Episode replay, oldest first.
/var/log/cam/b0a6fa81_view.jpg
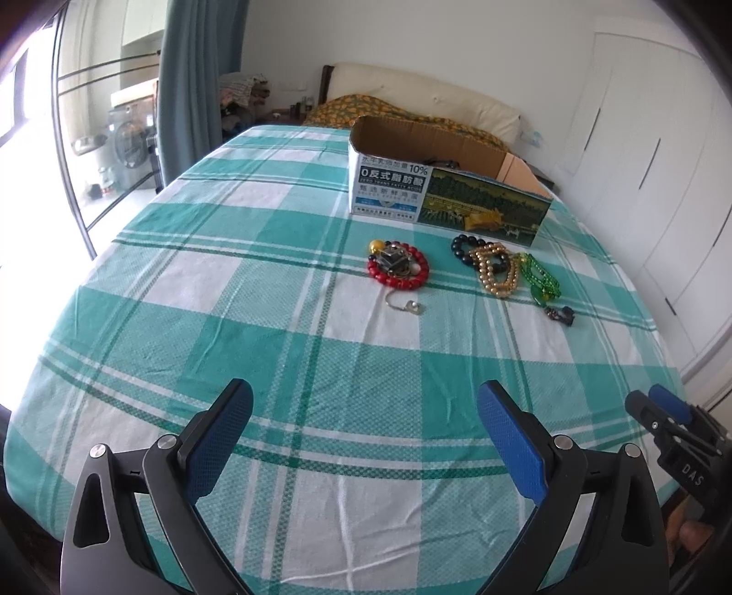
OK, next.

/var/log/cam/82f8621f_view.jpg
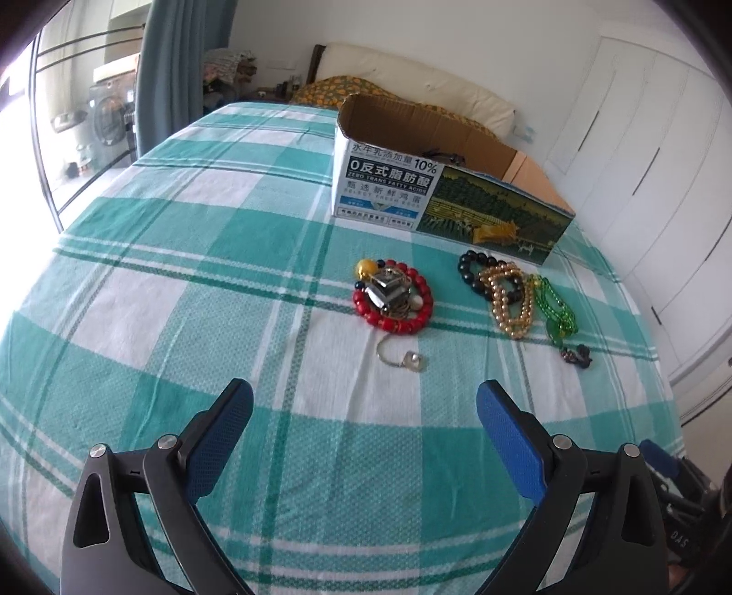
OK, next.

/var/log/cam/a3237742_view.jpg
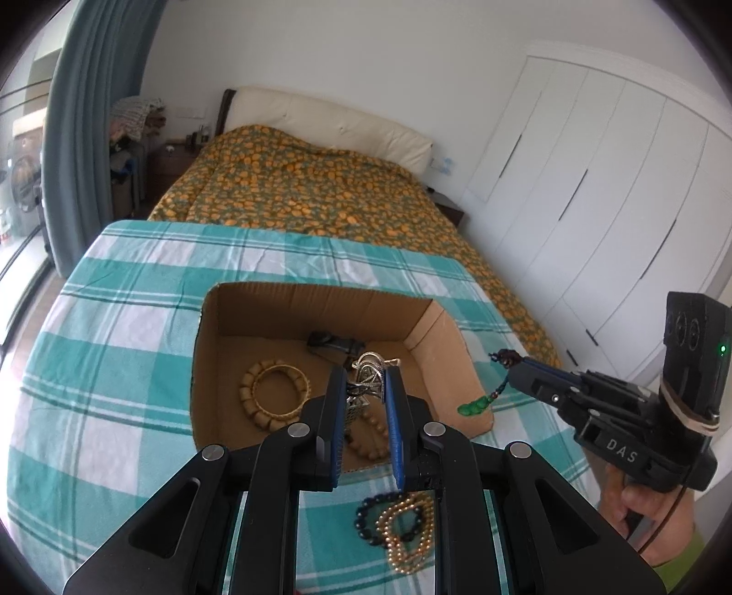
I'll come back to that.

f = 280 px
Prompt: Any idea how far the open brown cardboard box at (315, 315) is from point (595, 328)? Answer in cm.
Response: 193.8

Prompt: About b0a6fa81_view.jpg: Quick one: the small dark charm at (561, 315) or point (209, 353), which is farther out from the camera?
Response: small dark charm at (561, 315)

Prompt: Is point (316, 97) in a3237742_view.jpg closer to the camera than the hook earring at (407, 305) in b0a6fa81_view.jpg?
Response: no

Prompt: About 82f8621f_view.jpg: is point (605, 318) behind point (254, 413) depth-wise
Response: yes

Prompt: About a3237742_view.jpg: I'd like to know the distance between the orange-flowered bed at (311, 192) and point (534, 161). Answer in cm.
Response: 184.8

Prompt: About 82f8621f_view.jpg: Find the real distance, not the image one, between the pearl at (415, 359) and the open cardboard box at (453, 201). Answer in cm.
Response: 16.0

